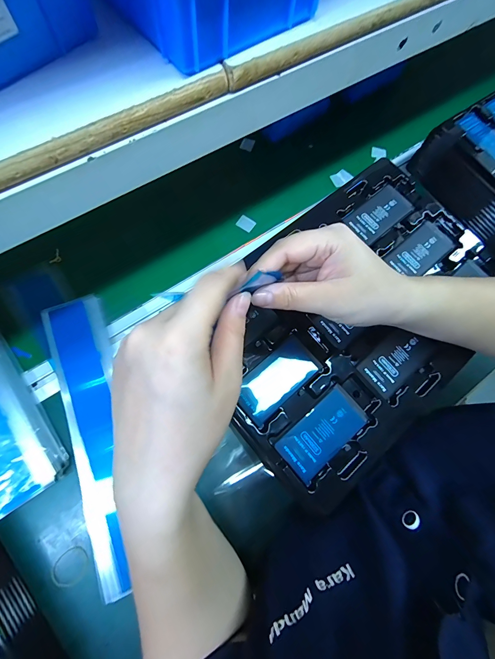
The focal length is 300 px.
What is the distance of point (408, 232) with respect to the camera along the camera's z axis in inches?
13.71

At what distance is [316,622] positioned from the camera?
0.606 ft

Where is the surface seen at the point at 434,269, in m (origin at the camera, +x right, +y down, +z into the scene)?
(0.213, -0.068, 0.346)

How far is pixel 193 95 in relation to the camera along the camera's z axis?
205 mm

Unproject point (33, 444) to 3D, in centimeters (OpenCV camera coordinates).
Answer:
(-22.1, 11.9, 31.4)

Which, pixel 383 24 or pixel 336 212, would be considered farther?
pixel 336 212

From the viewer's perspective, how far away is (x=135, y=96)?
214mm

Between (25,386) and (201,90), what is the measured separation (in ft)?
1.14

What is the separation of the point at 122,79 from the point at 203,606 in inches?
14.20

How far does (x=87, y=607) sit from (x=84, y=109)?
45.4 cm

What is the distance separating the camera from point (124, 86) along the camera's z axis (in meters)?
0.21

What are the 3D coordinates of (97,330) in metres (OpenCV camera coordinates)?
(-0.186, 0.001, 0.377)

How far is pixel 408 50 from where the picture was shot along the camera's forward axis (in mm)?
293

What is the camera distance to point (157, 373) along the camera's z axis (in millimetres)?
155

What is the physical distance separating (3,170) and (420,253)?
37.1 cm

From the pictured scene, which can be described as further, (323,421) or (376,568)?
(323,421)

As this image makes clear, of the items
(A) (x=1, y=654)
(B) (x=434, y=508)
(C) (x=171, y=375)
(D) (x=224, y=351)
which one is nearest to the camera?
(C) (x=171, y=375)

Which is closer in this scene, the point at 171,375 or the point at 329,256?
the point at 171,375

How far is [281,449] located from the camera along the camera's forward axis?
271mm

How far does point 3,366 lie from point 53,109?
10.78 inches

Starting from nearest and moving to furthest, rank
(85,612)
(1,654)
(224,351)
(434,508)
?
(224,351) < (434,508) < (1,654) < (85,612)

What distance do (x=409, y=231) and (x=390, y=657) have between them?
359 mm

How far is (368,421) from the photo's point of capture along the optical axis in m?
0.28
